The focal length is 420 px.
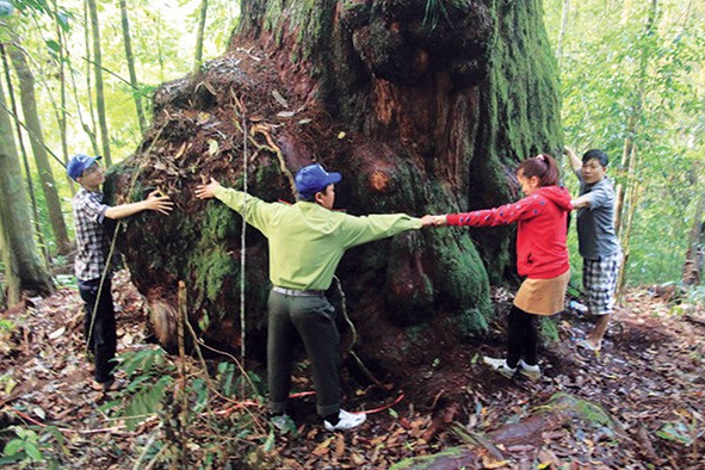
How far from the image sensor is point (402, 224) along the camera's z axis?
3.79 metres

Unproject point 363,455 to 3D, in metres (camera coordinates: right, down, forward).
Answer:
(0.09, 1.93, 3.73)

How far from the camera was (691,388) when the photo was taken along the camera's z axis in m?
4.62

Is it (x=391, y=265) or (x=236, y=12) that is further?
(x=236, y=12)

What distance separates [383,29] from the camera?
352 cm

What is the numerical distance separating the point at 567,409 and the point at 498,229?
2158 millimetres

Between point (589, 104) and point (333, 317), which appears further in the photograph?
point (589, 104)

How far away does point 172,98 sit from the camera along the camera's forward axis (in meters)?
4.63

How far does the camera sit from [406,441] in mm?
3794

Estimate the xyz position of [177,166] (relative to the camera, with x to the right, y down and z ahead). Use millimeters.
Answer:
(-1747, -683, 4233)

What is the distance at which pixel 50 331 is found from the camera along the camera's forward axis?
5936 mm

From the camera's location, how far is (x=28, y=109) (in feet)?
33.2

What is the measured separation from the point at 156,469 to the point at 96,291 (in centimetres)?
196

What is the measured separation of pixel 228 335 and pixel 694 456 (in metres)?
4.07

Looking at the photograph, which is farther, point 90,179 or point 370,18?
point 90,179

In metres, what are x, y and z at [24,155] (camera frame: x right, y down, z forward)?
(-6.17, -1.49, 7.99)

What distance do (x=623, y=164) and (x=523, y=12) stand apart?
4703mm

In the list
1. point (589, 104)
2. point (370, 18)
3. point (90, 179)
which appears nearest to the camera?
point (370, 18)

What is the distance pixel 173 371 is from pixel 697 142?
12.8 meters

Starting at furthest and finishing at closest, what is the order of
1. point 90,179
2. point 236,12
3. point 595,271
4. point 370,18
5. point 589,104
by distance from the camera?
point 236,12, point 589,104, point 595,271, point 90,179, point 370,18

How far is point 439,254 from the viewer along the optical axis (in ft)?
14.5

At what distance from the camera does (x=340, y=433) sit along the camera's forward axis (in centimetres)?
393

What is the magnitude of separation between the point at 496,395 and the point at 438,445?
0.85m
